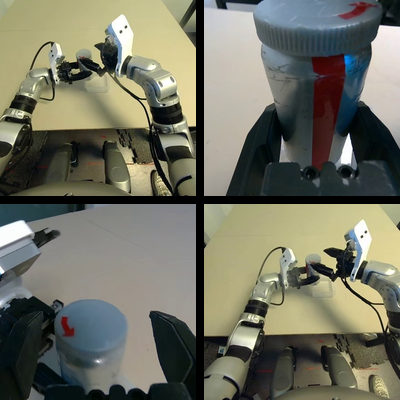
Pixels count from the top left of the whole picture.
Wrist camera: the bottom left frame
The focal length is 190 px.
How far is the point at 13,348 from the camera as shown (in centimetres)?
7.9

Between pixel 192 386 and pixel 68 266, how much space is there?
398 millimetres

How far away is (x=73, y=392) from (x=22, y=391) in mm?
33

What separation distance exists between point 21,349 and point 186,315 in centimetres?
32.4

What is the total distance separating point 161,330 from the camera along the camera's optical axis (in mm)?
110

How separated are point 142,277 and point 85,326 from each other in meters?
0.326

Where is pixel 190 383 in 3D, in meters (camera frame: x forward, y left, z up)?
(0.083, -0.040, -0.036)

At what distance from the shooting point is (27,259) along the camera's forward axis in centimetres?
15.1

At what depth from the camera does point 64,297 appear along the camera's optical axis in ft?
1.173

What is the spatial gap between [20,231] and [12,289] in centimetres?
6.5

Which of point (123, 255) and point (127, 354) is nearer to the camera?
point (127, 354)

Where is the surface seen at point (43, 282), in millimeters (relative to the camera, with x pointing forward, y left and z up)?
(391, 118, 41)

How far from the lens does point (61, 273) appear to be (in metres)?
0.422

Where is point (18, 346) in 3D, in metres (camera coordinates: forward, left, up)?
(0.080, 0.036, -0.020)

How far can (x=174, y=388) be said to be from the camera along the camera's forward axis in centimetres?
6.2

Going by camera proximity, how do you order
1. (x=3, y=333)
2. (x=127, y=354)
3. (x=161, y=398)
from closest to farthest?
(x=161, y=398) < (x=3, y=333) < (x=127, y=354)

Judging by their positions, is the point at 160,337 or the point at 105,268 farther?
the point at 105,268

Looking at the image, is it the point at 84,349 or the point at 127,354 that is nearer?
the point at 84,349

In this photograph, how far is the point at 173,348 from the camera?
96 mm

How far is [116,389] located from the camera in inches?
2.40

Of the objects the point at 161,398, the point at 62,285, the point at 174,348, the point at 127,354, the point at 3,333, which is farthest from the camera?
the point at 62,285

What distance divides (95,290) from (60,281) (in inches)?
3.25

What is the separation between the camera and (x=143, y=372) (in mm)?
252
